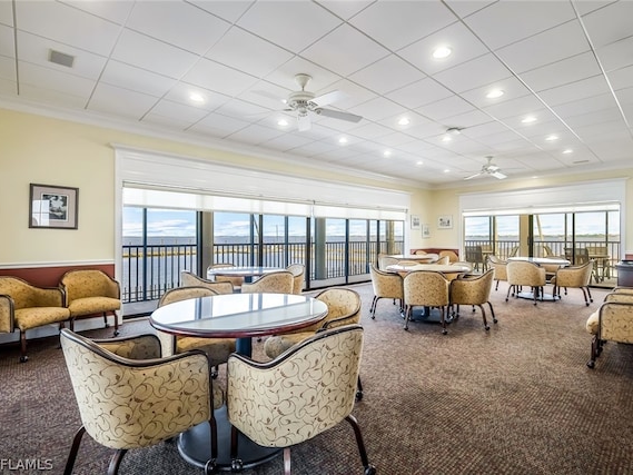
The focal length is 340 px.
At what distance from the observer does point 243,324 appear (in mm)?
2029

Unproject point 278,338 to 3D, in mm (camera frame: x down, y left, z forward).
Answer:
(773, 284, 2637)

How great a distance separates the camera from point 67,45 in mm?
3025

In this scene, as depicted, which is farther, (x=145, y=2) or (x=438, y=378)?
(x=438, y=378)

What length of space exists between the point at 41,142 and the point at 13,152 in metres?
0.31

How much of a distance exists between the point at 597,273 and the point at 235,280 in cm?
862

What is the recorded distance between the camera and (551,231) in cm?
883

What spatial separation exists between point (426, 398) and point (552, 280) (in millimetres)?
5191

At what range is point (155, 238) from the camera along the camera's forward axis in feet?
21.1

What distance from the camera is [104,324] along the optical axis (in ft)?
16.1

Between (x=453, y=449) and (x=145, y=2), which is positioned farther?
(x=145, y=2)

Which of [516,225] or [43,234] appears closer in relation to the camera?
[43,234]

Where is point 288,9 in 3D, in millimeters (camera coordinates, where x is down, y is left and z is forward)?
(-1638, 196, 2479)

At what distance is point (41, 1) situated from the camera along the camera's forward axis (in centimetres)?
249

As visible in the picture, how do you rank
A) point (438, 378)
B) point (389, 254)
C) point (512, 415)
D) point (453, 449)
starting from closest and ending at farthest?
point (453, 449) < point (512, 415) < point (438, 378) < point (389, 254)

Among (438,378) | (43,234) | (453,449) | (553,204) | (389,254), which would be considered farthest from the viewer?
(389,254)

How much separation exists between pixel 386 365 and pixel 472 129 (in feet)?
12.3

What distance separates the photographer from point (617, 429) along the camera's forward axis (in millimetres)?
2174

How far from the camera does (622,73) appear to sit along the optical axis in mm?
3265

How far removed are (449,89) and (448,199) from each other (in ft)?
22.8

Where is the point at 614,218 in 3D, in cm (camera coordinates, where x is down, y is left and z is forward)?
(-45, -711, 790)

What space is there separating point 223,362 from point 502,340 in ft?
10.7

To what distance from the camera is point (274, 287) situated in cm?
422
